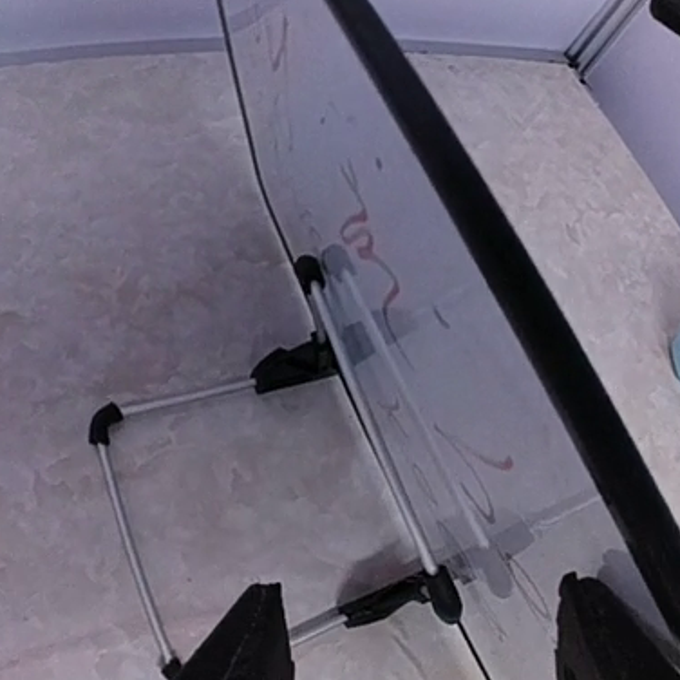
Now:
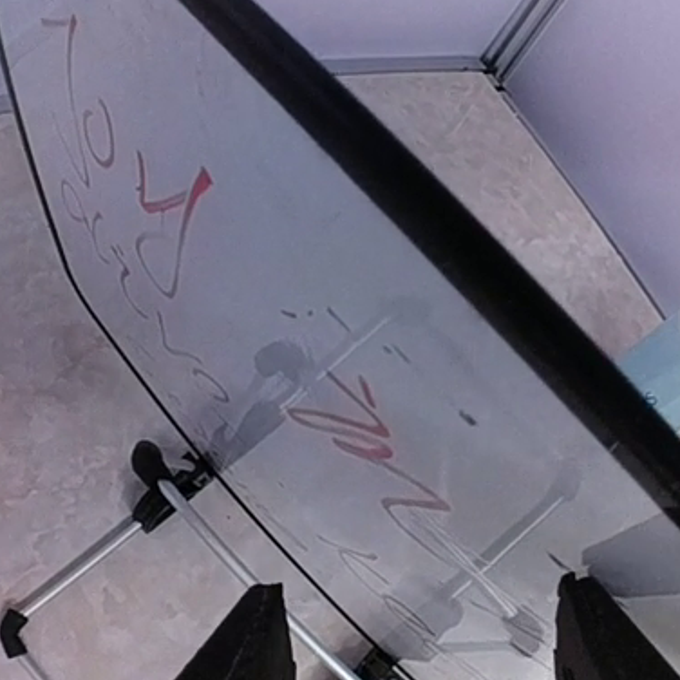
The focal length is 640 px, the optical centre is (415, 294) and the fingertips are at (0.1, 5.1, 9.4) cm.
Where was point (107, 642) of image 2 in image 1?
[230, 518]
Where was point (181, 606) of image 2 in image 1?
[303, 491]
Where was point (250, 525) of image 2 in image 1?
[360, 430]
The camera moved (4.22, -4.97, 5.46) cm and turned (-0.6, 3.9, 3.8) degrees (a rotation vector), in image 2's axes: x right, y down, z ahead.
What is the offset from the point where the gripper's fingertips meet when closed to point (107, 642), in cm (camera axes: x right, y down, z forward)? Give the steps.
In image 1: (230, 518)
Lens distortion: too large to triangulate
Depth: about 26.3 cm
Right of the camera: about -15.5 cm
Down from the camera: about 17.6 cm
From the fingertips = (right, down, depth) - fingertips = (-15.5, 17.6, 26.3) - (0.1, 5.1, 9.4) = (-15.6, 12.5, 16.9) cm
If I closed now, would that point be between the fingertips? no
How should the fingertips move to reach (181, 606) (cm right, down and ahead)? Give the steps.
In image 1: (303, 491)
Lens distortion: too large to triangulate
Depth: about 29.1 cm
Right of the camera: about -12.2 cm
Down from the camera: about 16.3 cm
From the fingertips = (right, down, depth) - fingertips = (-12.2, 16.3, 29.1) - (0.1, 5.1, 9.4) = (-12.3, 11.2, 19.7) cm
If I closed now, would that point be between the fingertips? no
